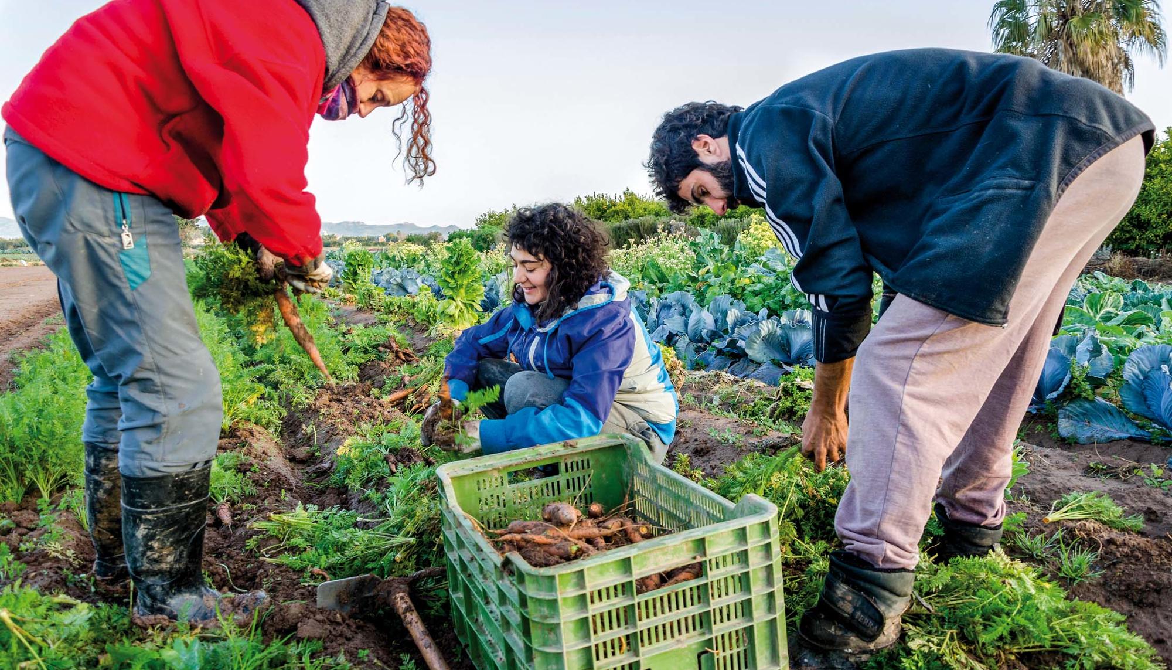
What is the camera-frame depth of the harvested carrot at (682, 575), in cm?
175.3
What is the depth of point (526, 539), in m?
2.064
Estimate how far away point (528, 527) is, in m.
2.188
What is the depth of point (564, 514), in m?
2.229
